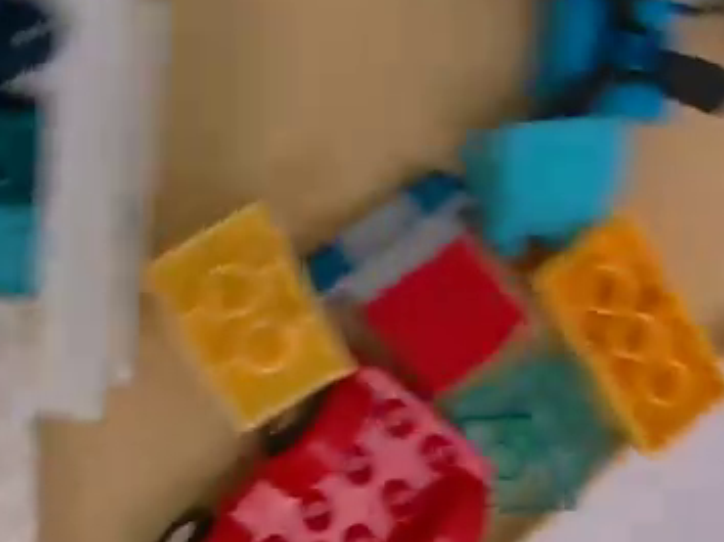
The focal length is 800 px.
Before I do anything, I need to know how wide the orange-yellow block at 635,332 is.
0.033 meters.
Width of the yellow block at 250,313 please.
0.035 meters.
Next, the distance between the yellow block at 250,313 and the orange-yellow block at 635,332.
0.106 meters.
